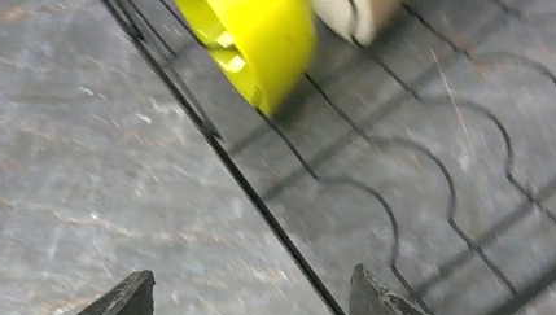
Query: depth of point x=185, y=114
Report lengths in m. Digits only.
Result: 0.376
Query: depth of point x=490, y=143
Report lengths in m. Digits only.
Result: 0.310
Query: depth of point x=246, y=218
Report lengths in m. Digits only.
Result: 0.325
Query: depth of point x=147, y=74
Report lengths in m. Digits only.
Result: 0.405
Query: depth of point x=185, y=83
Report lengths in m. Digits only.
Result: 0.389
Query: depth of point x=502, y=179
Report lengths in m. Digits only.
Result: 0.298
